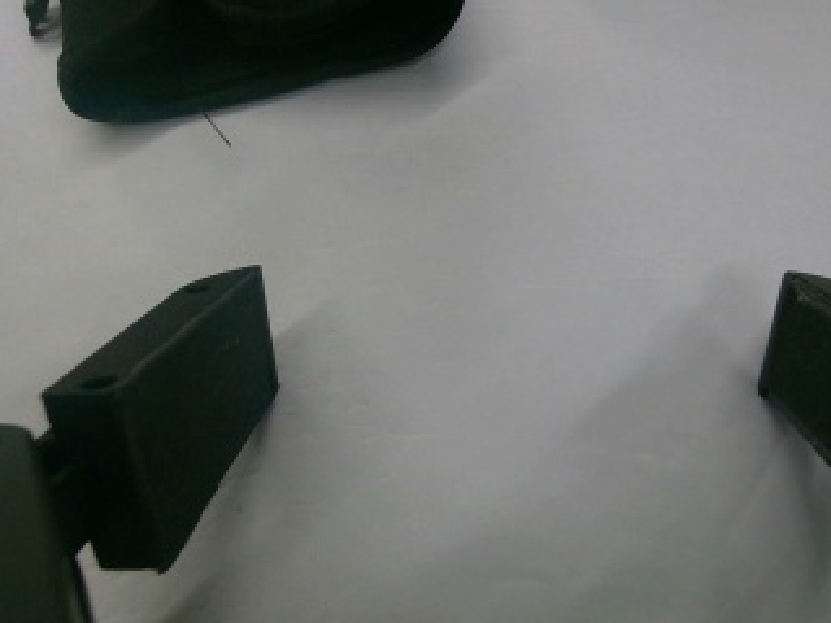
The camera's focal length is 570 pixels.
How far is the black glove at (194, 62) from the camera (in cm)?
11.7
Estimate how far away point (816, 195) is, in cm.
12.1
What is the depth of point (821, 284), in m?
0.084
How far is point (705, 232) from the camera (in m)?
0.116
